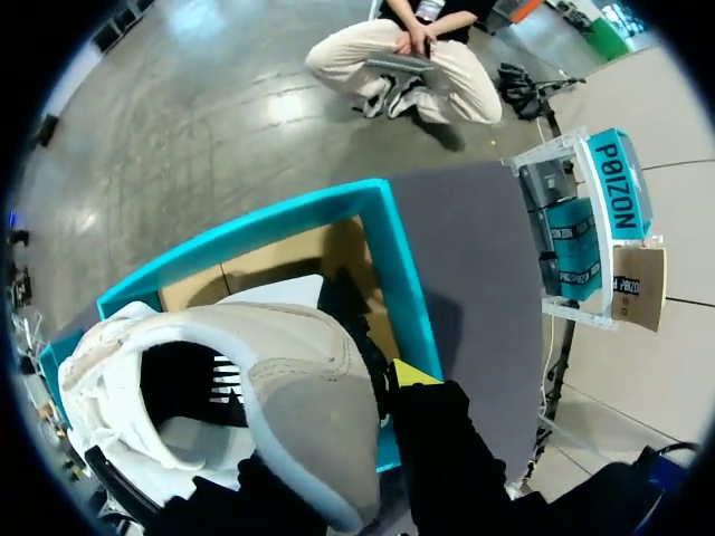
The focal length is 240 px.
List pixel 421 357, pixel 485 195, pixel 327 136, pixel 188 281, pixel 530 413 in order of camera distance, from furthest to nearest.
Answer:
pixel 327 136 → pixel 530 413 → pixel 485 195 → pixel 188 281 → pixel 421 357

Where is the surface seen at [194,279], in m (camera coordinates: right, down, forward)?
(-0.264, 0.007, 0.276)

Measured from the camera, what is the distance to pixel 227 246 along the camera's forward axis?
0.205 m

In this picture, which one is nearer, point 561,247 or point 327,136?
point 561,247

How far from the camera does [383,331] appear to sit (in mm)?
335

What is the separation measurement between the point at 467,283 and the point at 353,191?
26.3 centimetres

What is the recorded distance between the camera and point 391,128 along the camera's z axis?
1.101 metres

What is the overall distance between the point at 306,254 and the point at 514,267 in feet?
1.179

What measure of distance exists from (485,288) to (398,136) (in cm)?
106.6

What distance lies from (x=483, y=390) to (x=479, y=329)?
133 mm

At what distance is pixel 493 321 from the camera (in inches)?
14.94

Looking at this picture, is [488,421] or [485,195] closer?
[485,195]

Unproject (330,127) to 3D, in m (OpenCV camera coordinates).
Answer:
(-0.225, -0.768, 1.045)

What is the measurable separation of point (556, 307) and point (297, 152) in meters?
1.517

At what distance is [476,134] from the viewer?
1.191 meters

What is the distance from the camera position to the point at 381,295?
0.331m

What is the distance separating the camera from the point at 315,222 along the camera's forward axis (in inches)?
10.60

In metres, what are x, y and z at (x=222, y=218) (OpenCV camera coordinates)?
(-0.755, -0.283, 0.985)

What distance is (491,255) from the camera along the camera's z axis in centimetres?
37.0

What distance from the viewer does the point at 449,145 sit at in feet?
3.814

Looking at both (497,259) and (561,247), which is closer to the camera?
(497,259)

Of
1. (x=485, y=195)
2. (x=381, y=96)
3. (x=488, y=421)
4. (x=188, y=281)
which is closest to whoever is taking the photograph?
(x=188, y=281)

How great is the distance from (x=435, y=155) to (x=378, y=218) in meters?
1.157
